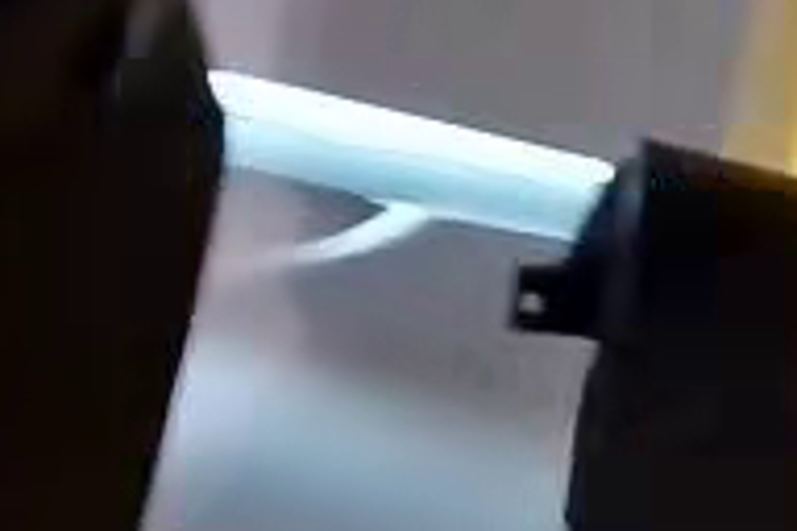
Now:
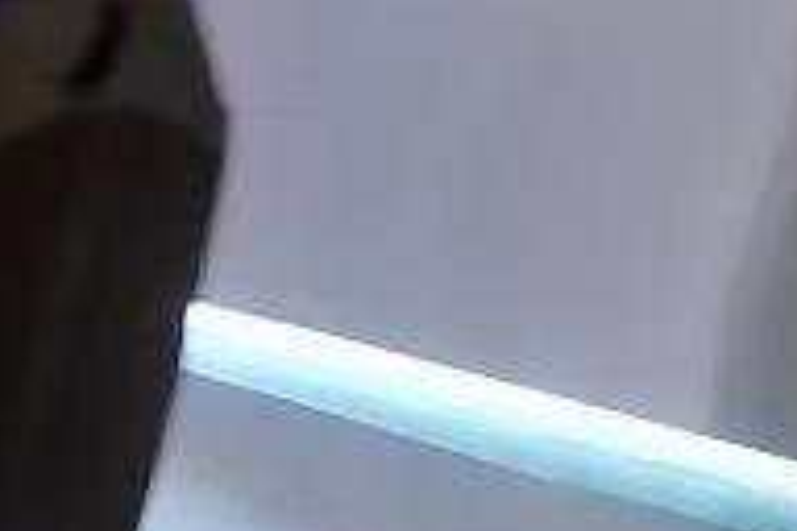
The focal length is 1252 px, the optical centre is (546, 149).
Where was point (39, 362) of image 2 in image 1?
on the gripper
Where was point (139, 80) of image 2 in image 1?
on the gripper
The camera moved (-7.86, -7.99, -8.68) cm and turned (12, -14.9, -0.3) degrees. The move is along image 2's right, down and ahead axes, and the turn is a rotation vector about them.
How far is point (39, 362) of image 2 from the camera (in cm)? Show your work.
Match in image 1: it moves with the camera, so can't triangulate
Estimated depth: about 6.4 cm
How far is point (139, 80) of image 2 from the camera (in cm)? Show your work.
Match in image 1: it moves with the camera, so can't triangulate
Estimated depth: about 6.8 cm
